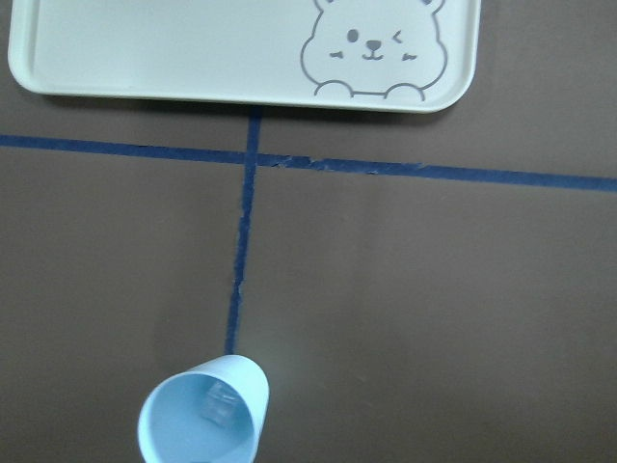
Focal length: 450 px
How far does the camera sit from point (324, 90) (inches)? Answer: Approx. 13.8 in.
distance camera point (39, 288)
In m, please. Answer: Approx. 0.379 m.
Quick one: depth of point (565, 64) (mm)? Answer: Approx. 332 mm.
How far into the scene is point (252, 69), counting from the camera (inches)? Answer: Approx. 14.1 in.
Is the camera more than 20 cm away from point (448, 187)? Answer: Yes.
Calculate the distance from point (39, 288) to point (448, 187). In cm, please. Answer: Approx. 34.9 cm.
